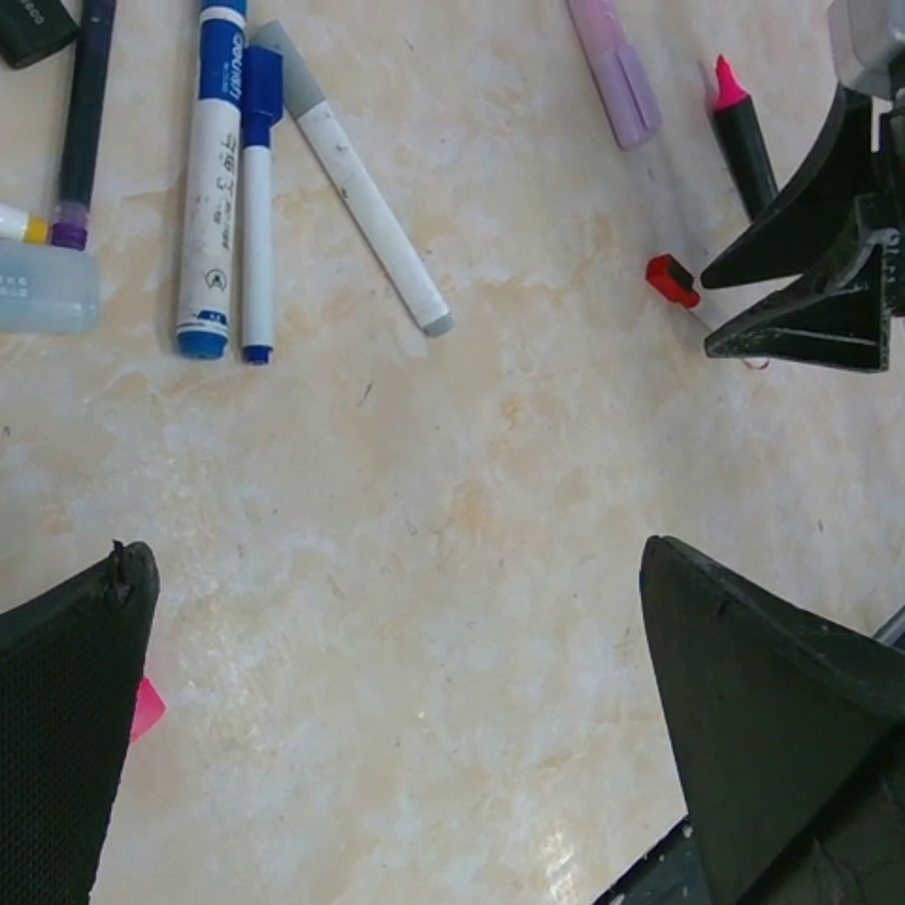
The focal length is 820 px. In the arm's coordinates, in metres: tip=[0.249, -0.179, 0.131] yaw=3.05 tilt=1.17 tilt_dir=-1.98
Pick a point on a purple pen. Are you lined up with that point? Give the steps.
Purple pen: pixel (87, 89)
Going straight down, the gripper lands at: (165, 577)
Offset right in the picture ≈ -0.039 m
Offset up in the picture ≈ 0.138 m
Picture right, in the arm's axes = (cos(yaw), sin(yaw)) = (cos(3.05), sin(3.05)) = (-0.996, 0.091)
Picture up, in the arm's axes = (-sin(yaw), cos(yaw)) = (-0.091, -0.996)
Move = offset right × picture right + offset up × picture up = -0.039 × (-0.996, 0.091) + 0.138 × (-0.091, -0.996) = (0.026, -0.141) m
New position = tip + move = (0.249, -0.179) + (0.026, -0.141) = (0.275, -0.320) m
Distance to move = √(0.026² + (-0.141)²) = 0.143 m
Lined up (within 0.02 m)? 0.143 ≥ 0.02, so no
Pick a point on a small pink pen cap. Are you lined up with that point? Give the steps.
Small pink pen cap: pixel (609, 51)
Going straight down, the gripper lands at: (165, 577)
Offset right in the picture ≈ 0.191 m
Offset up in the picture ≈ 0.253 m
Picture right, in the arm's axes = (cos(yaw), sin(yaw)) = (cos(3.05), sin(3.05)) = (-0.996, 0.091)
Picture up, in the arm's axes = (-sin(yaw), cos(yaw)) = (-0.091, -0.996)
Move = offset right × picture right + offset up × picture up = 0.191 × (-0.996, 0.091) + 0.253 × (-0.091, -0.996) = (-0.213, -0.235) m
New position = tip + move = (0.249, -0.179) + (-0.213, -0.235) = (0.036, -0.414) m
Distance to move = √((-0.213)² + (-0.235)²) = 0.317 m
Lined up (within 0.02 m)? 0.317 ≥ 0.02, so no
